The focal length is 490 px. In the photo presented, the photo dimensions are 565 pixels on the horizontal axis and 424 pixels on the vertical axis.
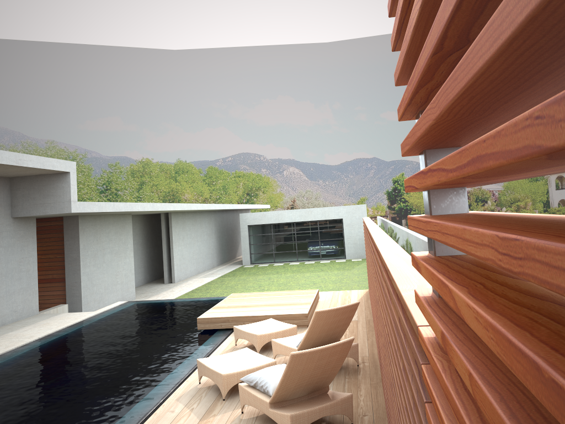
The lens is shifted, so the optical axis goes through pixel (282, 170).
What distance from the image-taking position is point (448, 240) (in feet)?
2.12

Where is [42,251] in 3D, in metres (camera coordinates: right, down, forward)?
(-6.98, 2.34, 14.20)

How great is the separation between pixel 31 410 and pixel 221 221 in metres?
22.8

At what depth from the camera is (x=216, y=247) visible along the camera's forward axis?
2688 cm

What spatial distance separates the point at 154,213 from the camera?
67.4 ft

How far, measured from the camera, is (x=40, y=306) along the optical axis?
1410 cm

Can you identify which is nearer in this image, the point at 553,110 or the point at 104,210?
the point at 553,110

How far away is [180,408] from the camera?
526 centimetres

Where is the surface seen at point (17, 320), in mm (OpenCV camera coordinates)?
(-6015, 3388, 11062)

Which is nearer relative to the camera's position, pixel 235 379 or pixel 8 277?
pixel 235 379

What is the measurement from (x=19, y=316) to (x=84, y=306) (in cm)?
269

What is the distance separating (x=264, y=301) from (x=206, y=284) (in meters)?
10.3

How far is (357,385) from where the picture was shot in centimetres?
556

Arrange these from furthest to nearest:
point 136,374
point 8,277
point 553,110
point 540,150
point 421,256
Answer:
point 8,277, point 136,374, point 421,256, point 540,150, point 553,110

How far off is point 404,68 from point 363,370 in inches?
226

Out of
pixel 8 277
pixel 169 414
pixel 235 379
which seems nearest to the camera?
pixel 169 414

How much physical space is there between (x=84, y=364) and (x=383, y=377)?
15.5 feet

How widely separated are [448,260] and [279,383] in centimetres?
382

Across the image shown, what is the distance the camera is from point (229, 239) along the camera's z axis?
97.2 ft

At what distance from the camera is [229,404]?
207 inches

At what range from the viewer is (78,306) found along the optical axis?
13656 millimetres

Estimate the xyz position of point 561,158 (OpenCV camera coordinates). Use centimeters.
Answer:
(20, -1, 35)

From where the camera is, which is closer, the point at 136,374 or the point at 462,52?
the point at 462,52
